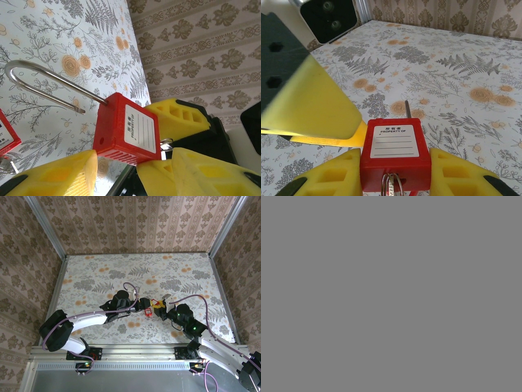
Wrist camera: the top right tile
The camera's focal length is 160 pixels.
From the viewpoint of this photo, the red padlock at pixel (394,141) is 4 in away.
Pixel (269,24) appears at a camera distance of 3 in.
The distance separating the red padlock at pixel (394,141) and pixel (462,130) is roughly 9 in.
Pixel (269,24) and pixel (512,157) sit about 12 in from each other.
